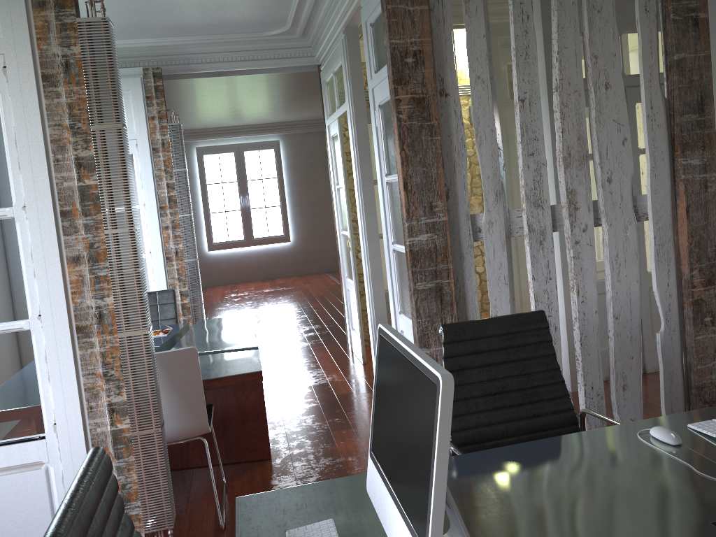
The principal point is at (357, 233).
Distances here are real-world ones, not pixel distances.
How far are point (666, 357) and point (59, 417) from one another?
8.51ft

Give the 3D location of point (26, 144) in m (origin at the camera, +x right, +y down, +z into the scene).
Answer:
(-1.24, -0.33, 2.32)

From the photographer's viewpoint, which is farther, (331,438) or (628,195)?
(331,438)

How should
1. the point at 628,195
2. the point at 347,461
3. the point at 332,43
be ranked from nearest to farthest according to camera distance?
the point at 628,195 < the point at 347,461 < the point at 332,43

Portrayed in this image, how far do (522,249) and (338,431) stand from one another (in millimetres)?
2233

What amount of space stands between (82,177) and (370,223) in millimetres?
2714

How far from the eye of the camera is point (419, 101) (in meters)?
2.49

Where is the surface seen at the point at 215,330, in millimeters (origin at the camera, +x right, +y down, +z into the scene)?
(-1014, 688, 4411)

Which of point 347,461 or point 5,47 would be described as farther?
point 347,461

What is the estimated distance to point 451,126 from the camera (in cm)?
257

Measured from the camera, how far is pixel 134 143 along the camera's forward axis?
17.5 feet

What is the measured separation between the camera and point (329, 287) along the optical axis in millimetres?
10232

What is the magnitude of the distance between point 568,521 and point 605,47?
2026 millimetres

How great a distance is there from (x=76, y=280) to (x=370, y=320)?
283 centimetres

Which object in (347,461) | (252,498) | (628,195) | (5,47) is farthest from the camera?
(347,461)

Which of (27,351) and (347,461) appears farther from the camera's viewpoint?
(347,461)

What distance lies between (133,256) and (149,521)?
1.05 meters

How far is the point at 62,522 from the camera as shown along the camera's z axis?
3.55 feet

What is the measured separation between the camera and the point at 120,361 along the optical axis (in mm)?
2408

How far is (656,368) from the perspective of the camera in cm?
454

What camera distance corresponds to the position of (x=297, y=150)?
39.8 ft

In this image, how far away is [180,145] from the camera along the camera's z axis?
17.6ft

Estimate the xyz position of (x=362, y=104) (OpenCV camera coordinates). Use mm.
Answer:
(35, -992, 4749)
